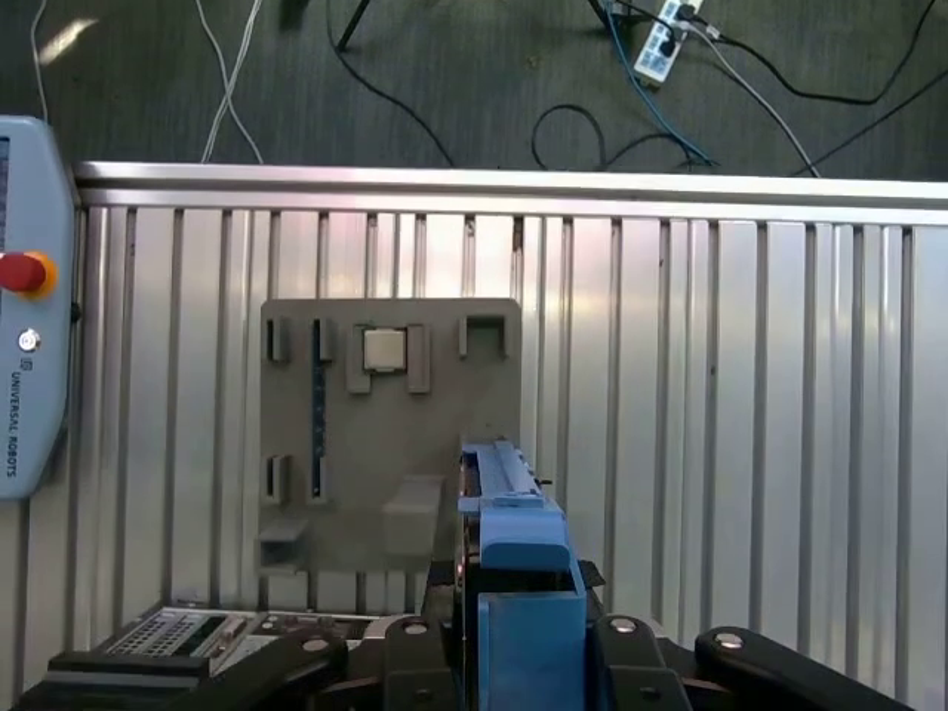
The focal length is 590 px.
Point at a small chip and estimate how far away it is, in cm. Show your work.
Position in the image: (382, 348)
Edge pixels: (384, 329), (384, 372)
Size in pixels = 372 - 329 = 43 px
Actual size ~ 3.4 cm
Distance from the camera = focal length * actual size / size in pixels = 590 * 3.4 / 43 = 46.7 cm
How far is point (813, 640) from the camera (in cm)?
47.3
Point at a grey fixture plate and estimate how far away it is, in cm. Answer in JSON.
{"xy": [342, 446], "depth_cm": 46.9}
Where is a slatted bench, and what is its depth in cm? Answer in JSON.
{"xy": [741, 416], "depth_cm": 47.7}
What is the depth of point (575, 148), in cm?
133.2
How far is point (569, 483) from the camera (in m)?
0.476
